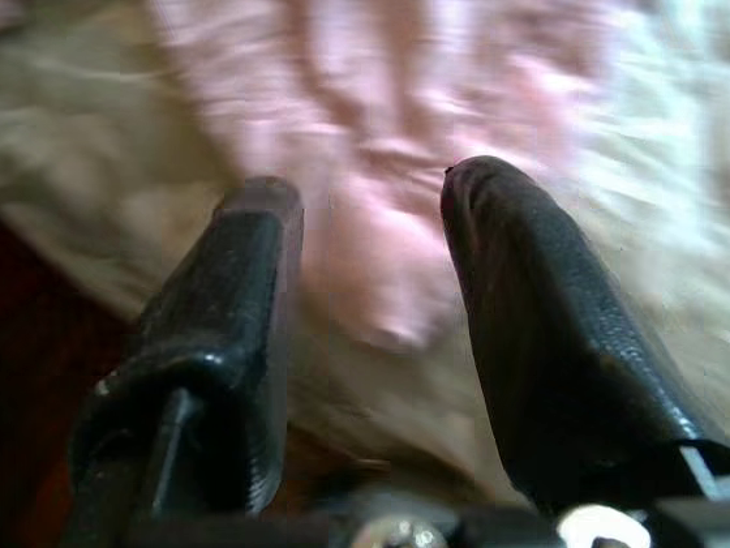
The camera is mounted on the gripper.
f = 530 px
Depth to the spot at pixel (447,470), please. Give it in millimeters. 241 mm.
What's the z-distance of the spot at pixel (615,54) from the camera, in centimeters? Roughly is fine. 21 cm.
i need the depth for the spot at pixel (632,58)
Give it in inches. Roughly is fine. 9 in.
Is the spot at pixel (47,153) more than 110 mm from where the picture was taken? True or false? True.
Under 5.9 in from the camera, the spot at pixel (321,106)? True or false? False.
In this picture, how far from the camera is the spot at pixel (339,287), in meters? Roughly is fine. 0.19 m.
